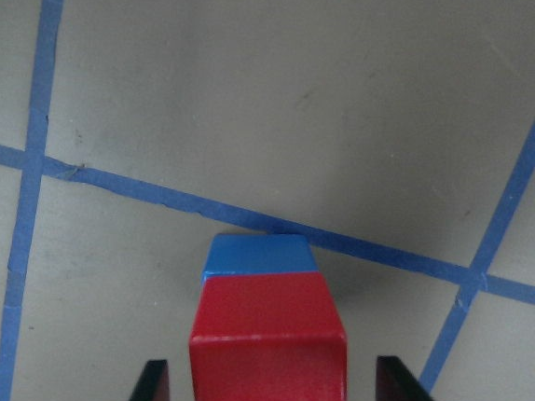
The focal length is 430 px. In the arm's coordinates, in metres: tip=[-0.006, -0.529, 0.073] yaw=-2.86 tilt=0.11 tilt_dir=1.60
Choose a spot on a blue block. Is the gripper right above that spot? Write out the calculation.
Blue block: pixel (235, 254)
Going straight down, the gripper lands at: (270, 375)
Gap right in the image: about -0.014 m
Gap up in the image: about 0.033 m
Image right, in the arm's axes = (cos(yaw), sin(yaw)) = (cos(-2.86), sin(-2.86)) = (-0.961, -0.278)
Image up, in the arm's axes = (-sin(yaw), cos(yaw)) = (0.278, -0.961)
Move = gap right * image right + gap up * image up = -0.014 * (-0.961, -0.278) + 0.033 * (0.278, -0.961) = (0.023, -0.028) m
Target = tip + move = (-0.006, -0.529) + (0.023, -0.028) = (0.017, -0.557) m
Distance to move = sqrt(0.023^2 + (-0.028)^2) = 0.036 m
Lined up (within 0.02 m)? 0.036 >= 0.02, so no
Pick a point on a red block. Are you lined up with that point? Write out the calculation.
Red block: pixel (268, 339)
Going straight down, the gripper lands at: (270, 375)
Gap right in the image: about -0.002 m
Gap up in the image: about 0.026 m
Image right, in the arm's axes = (cos(yaw), sin(yaw)) = (cos(-2.86), sin(-2.86)) = (-0.961, -0.278)
Image up, in the arm's axes = (-sin(yaw), cos(yaw)) = (0.278, -0.961)
Move = gap right * image right + gap up * image up = -0.002 * (-0.961, -0.278) + 0.026 * (0.278, -0.961) = (0.009, -0.024) m
Target = tip + move = (-0.006, -0.529) + (0.009, -0.024) = (0.003, -0.553) m
Distance to move = sqrt(0.009^2 + (-0.024)^2) = 0.026 m
Lined up (within 0.02 m)? 0.026 >= 0.02, so no
